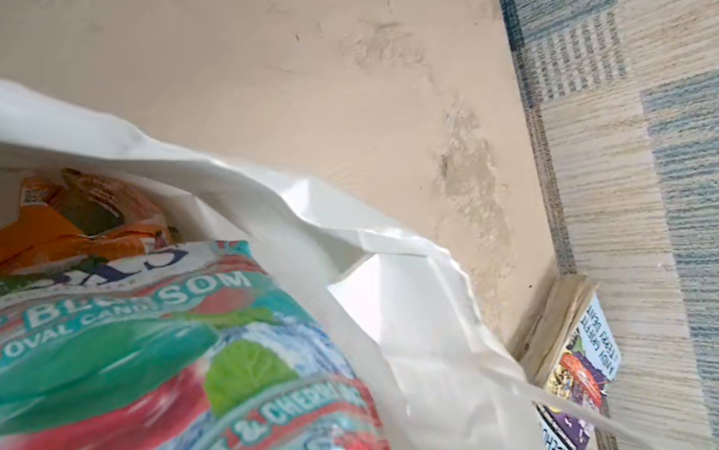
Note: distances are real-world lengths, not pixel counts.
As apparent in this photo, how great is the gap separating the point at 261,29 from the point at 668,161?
0.42 m

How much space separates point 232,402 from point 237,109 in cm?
33.7

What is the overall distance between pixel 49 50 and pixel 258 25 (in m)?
0.15

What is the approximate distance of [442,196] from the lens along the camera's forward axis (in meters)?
0.53

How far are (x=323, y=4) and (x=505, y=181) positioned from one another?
258mm

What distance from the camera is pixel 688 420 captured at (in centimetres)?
61.3

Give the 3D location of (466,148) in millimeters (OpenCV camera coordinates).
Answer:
(103, -71, 552)

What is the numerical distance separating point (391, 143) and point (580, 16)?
0.885 ft

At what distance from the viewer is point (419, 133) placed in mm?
515

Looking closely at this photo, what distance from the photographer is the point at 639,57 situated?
0.56 m

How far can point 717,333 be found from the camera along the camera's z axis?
56.9 cm

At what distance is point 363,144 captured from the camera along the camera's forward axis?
472mm

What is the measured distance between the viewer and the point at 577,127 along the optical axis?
0.63m

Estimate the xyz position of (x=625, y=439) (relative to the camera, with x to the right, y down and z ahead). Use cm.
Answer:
(31.4, 23.9, 67.8)

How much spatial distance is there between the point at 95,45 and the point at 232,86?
96 mm

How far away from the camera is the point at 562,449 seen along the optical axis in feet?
1.86

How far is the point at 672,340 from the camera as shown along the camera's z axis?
1.984ft

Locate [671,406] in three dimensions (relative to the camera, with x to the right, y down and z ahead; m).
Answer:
(0.338, 0.184, 0.623)
